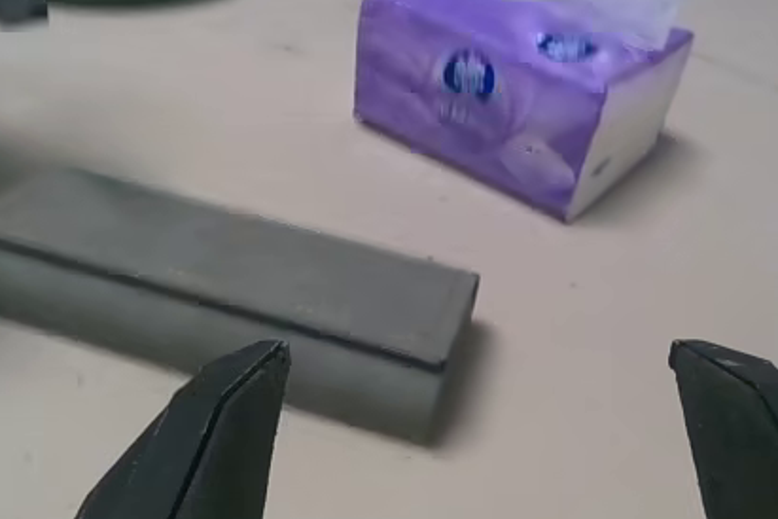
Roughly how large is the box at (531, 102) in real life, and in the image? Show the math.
Physical size ~ 14.2 cm
Edge pixels: (356, 60), (658, 133)
Size in the image = sqrt((658 - 356)**2 + (133 - 60)**2) = 311 px
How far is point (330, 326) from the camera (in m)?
0.210
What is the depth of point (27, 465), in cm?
19.7
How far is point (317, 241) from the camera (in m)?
0.239
